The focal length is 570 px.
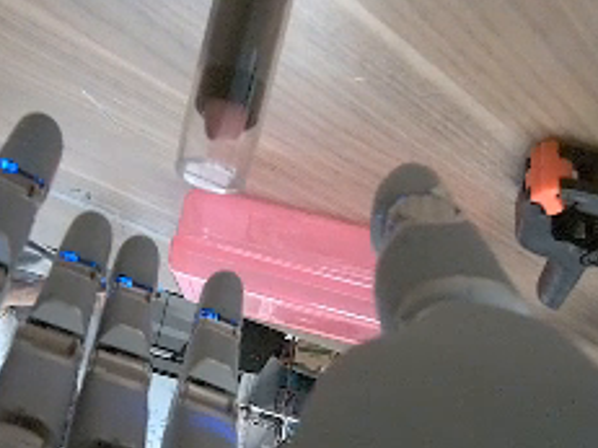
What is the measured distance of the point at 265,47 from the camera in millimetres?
148

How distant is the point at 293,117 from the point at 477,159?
0.278 ft

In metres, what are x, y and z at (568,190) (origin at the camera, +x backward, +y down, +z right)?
(-0.248, -0.009, 0.102)

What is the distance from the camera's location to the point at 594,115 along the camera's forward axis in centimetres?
23.5

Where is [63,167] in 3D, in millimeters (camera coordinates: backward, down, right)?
(-411, -38, -175)

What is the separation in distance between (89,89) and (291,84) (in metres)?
0.110

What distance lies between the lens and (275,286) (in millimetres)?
371

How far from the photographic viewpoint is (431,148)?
281mm

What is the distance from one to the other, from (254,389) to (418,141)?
94.03 inches

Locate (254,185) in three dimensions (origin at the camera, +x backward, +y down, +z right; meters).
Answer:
(-0.366, -0.021, -0.030)

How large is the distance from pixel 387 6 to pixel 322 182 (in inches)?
5.75

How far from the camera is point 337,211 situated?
1.229 feet

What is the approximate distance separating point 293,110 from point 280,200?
0.363 ft

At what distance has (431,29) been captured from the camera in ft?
0.687

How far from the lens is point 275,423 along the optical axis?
8.192 ft

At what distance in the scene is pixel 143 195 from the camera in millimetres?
429

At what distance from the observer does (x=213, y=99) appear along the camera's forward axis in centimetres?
14.1
